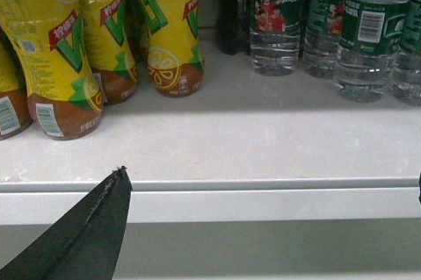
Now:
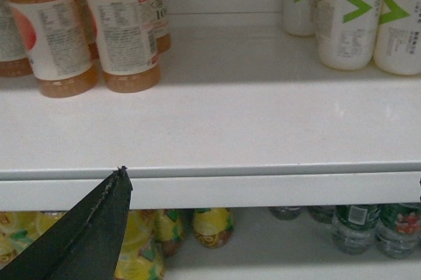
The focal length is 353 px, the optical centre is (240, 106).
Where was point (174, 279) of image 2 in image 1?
[117, 123]
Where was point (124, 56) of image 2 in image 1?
out of view
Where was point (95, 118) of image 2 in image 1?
out of view
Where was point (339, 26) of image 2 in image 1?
out of view
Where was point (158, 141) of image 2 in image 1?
out of view
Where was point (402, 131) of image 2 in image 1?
out of view
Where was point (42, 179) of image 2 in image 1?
out of view
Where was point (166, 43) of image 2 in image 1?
out of view
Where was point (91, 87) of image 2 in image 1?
out of view
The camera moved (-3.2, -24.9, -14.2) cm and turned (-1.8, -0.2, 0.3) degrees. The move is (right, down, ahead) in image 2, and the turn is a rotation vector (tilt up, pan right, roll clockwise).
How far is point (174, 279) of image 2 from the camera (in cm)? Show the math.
Match in image 1: (117, 123)
Lens distortion: small
With the camera's turn undone = (117, 123) rotated by (1.8, 0.2, -0.3) degrees = (119, 113)
Disparity in y = 113 − 279 = -166 px
Pixels from centre = 113 − 106 = 7 px
Depth = (focal length × move down − pixels from centre × move ahead) ÷ disparity = (353 × (-24.9) − 7 × (-14.2)) ÷ (-166) = (-8789.7 − (-99.4)) ÷ (-166) = -8690.3 ÷ (-166) = 52.4 cm
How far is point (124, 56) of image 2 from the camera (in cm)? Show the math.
Match in image 1: out of view, so can't triangulate
Depth by eye ≈ 36.9 cm
